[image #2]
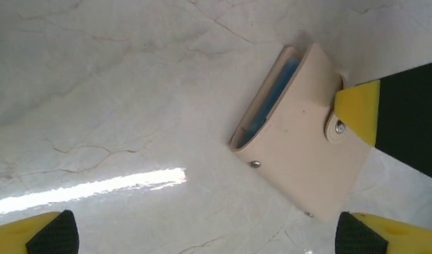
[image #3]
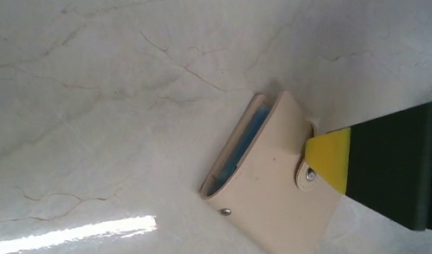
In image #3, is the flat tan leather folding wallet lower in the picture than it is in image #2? yes
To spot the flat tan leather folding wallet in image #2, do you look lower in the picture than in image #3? no
